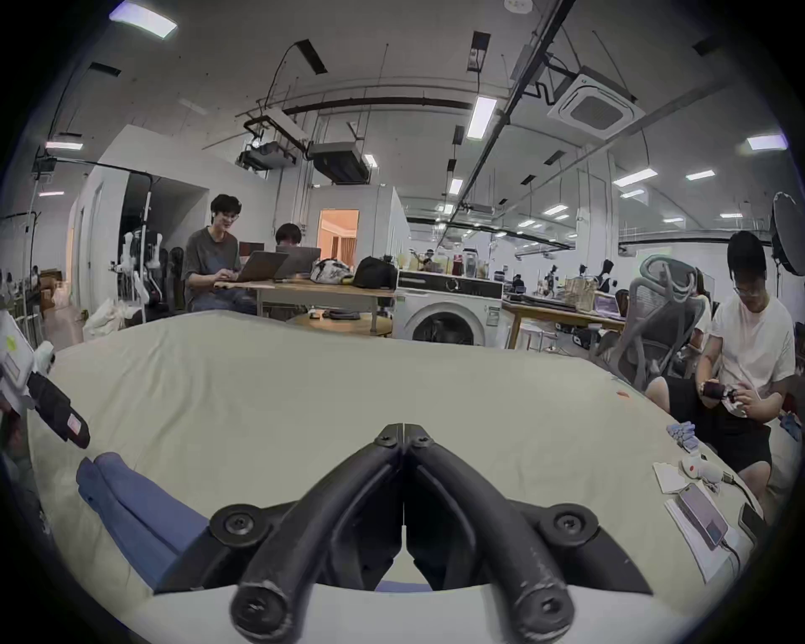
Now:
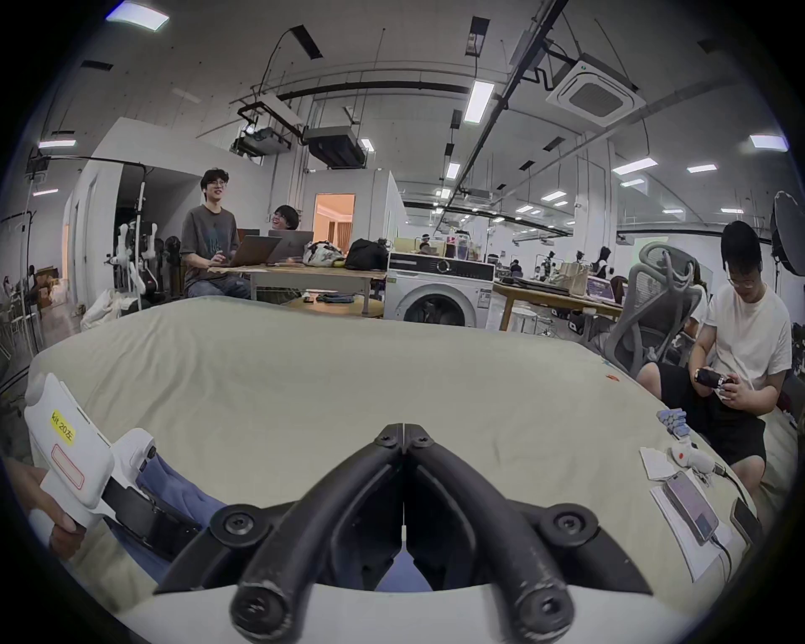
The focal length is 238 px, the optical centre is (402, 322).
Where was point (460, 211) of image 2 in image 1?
[462, 226]
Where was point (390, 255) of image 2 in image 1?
[399, 274]
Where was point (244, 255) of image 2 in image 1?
[250, 271]
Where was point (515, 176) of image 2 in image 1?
[516, 191]
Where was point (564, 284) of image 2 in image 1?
[571, 300]
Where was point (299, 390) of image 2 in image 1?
[316, 414]
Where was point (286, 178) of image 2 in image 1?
[291, 193]
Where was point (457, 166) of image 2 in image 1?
[459, 182]
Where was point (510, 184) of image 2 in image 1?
[512, 199]
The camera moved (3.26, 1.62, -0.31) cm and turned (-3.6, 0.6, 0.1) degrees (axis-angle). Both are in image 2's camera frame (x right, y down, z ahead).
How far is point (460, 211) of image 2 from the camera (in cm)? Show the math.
Match in image 1: (462, 226)
Lens distortion: too large to triangulate
Depth ≈ 734.5 cm
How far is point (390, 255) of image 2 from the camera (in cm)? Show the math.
Match in image 1: (399, 274)
Lens distortion: small
With the camera's turn undone = (399, 274) rotated by (3.6, -0.6, -0.1) degrees = (396, 258)
Parallax in x = 396 − 390 = 6 px, too small to triangulate
Depth ≈ 123.4 cm
